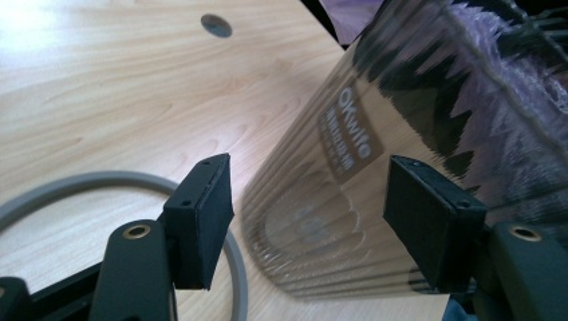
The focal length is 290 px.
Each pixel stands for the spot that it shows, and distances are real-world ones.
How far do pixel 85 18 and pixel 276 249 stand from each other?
0.341 meters

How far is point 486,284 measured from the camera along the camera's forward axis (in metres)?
0.064

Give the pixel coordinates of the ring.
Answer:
[67, 183]

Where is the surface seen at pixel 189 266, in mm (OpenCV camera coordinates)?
(-24, 27, 73)

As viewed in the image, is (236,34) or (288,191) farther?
(236,34)

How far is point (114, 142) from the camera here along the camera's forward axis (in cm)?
28.1

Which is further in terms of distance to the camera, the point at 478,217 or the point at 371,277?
the point at 371,277

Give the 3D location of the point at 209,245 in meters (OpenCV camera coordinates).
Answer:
(-0.020, 0.023, 0.078)

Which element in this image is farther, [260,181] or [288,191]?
[260,181]

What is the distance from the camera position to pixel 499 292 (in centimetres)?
6.0

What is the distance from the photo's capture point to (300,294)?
278mm

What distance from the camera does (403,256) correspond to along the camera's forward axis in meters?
0.160

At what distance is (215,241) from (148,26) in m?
0.386

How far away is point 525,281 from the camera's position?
0.051 meters

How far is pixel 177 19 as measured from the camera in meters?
0.406

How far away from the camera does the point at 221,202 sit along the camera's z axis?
0.294 ft

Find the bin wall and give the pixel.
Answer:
(415, 100)

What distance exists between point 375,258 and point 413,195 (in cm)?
10.4

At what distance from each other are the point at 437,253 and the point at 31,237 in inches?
10.72
